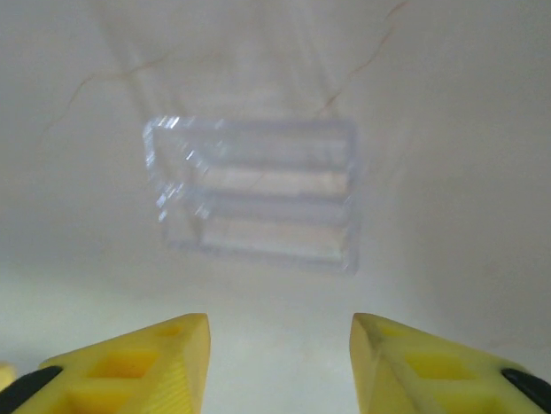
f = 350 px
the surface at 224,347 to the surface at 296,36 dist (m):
0.208
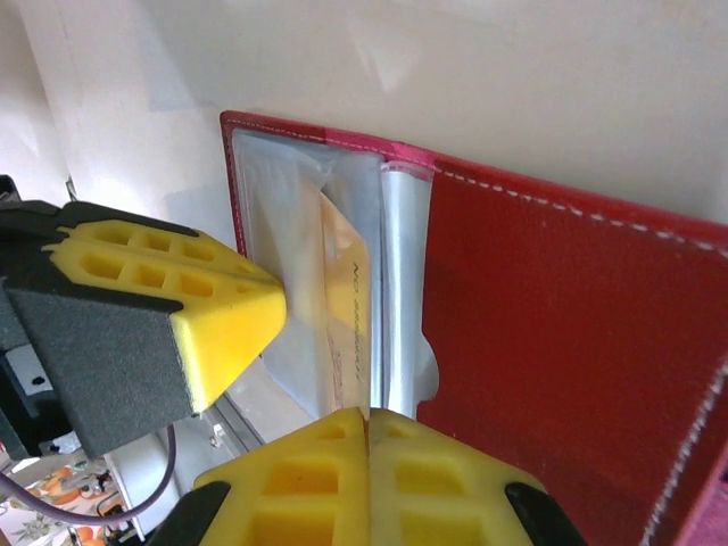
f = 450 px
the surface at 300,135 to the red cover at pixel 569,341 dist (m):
0.088
